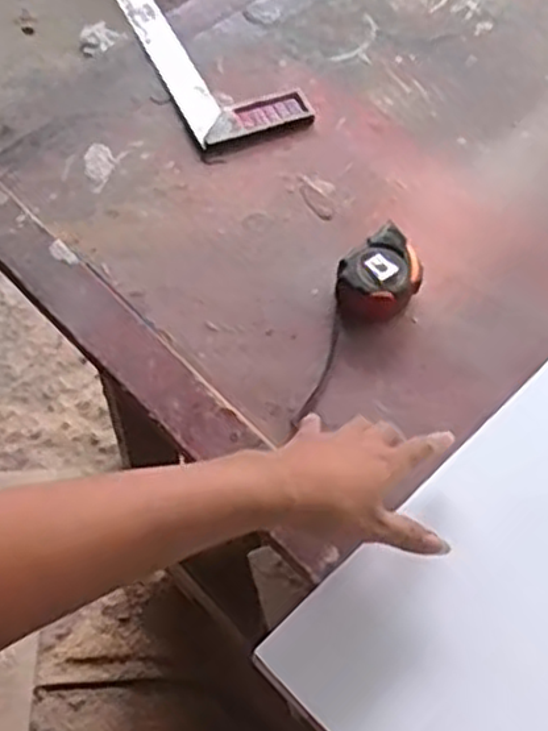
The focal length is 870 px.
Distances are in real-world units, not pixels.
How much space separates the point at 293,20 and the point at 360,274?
396mm

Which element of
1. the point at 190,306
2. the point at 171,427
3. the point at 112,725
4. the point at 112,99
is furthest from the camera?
the point at 112,725

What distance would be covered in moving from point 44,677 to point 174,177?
97.5 centimetres

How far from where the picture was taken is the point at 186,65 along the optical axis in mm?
948

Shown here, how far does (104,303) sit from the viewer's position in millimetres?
742

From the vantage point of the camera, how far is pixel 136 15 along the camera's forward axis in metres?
0.99

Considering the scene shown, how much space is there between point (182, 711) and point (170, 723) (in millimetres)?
26

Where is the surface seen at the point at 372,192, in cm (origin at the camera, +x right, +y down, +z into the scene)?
(9.7, -17.0, 85.6)

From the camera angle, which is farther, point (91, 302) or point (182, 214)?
point (182, 214)

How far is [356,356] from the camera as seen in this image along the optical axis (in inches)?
29.84

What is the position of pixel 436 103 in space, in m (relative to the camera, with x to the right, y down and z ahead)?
(0.174, -0.280, 0.930)

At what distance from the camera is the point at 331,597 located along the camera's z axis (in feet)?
2.01

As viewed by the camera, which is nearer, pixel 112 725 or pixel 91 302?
pixel 91 302

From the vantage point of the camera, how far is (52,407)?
5.703 feet

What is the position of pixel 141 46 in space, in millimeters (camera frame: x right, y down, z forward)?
(-142, -343, 942)

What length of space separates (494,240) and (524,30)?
1.071ft

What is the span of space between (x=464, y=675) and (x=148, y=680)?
0.85m

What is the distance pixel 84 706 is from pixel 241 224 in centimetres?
96.3

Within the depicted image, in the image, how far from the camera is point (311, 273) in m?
0.81

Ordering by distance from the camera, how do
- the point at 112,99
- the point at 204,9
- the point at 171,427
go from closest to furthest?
the point at 171,427 → the point at 112,99 → the point at 204,9

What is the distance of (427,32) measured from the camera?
1.00 meters

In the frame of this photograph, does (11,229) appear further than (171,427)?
Yes

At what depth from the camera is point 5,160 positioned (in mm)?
865
